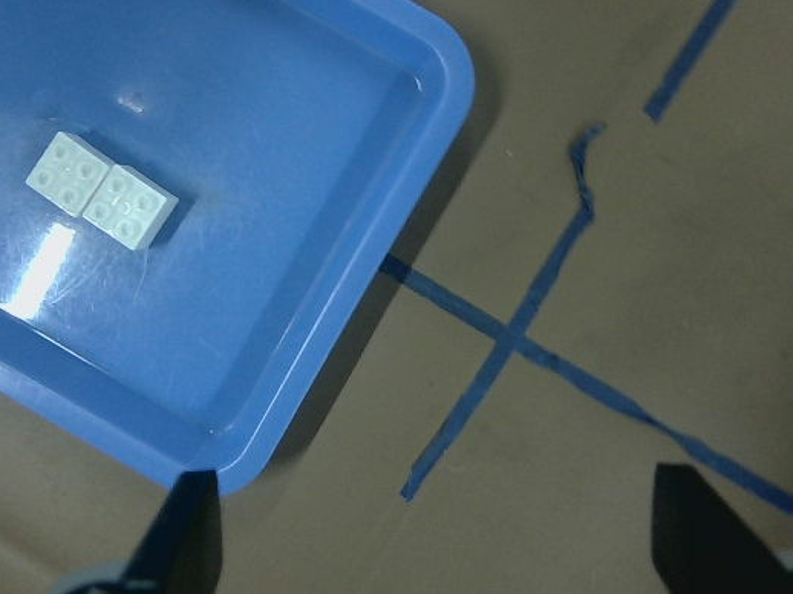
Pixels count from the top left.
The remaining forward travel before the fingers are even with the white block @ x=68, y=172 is 20.6 cm.
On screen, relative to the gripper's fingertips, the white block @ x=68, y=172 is higher.
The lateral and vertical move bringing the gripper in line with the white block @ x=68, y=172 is 16.9 cm left and 6.3 cm up.
